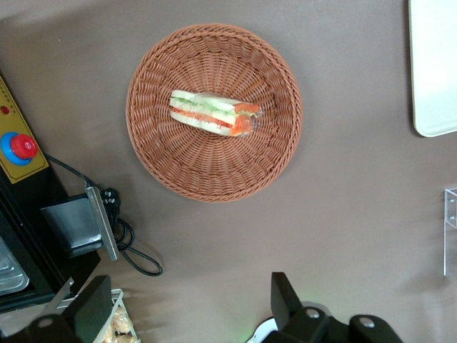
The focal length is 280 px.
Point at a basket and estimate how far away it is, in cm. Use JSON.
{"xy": [214, 172], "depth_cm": 53.6}
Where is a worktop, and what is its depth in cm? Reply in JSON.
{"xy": [343, 215], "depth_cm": 57.7}
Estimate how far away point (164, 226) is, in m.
0.59
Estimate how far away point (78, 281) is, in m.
0.51
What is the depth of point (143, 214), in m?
0.58
